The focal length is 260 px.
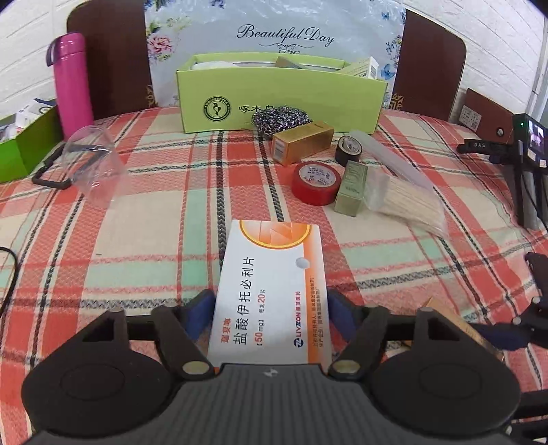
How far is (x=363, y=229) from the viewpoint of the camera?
0.708 feet

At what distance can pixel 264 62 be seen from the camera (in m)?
0.38

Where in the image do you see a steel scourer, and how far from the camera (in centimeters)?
(281,116), 28.2 centimeters

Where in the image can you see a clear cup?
(98, 164)

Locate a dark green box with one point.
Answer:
(24, 143)

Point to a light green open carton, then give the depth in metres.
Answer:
(274, 99), 0.290 metres

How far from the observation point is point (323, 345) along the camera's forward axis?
0.12 metres

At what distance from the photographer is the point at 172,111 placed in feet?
1.22

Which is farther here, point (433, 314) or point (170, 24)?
point (170, 24)

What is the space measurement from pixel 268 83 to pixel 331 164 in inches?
4.97

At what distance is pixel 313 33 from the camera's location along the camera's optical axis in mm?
347

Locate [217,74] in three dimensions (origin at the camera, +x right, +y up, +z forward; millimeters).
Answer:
(-62, 185, 256)

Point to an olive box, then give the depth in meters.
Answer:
[351, 188], 0.219 meters

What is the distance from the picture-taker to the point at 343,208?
0.22m

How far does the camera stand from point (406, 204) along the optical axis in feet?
0.77

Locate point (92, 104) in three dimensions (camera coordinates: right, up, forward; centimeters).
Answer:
(-35.0, 24.9, 36.2)

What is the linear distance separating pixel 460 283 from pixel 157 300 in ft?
0.81

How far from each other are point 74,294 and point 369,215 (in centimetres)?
26.3

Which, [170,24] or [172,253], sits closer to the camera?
[172,253]

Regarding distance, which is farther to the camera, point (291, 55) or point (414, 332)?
point (291, 55)

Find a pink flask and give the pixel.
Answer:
(72, 81)

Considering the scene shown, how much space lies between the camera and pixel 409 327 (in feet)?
0.27

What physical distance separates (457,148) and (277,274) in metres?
0.47
